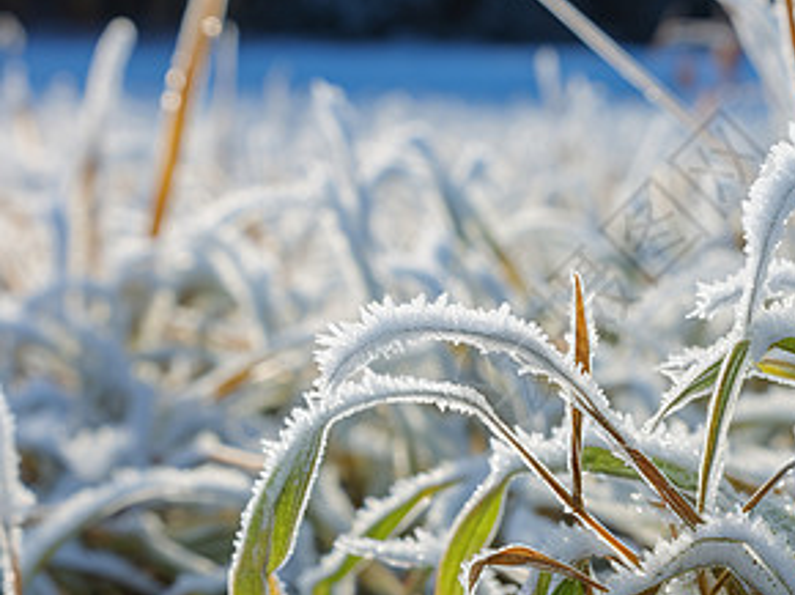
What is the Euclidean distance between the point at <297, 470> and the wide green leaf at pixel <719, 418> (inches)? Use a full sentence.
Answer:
Measured point to point, the point at <297, 470> and the wide green leaf at pixel <719, 418> are 3.1 in apart.
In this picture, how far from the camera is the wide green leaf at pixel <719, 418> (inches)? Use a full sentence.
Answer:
From where the picture was taken, the wide green leaf at pixel <719, 418> is about 13.6 in away.
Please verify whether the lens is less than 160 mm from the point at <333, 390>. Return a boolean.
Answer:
false
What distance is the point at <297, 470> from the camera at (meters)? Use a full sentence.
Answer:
The z-distance from the camera to the point at <297, 470> is 0.348 m.
